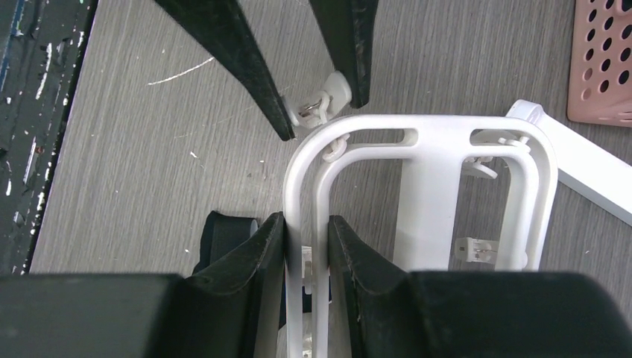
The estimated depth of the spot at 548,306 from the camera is 0.032 m.
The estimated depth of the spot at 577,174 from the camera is 0.231 m.
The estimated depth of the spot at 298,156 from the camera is 0.125 m.
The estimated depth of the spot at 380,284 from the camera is 0.072 m.
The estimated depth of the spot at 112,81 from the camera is 0.272 m.
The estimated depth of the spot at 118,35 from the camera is 0.274 m.
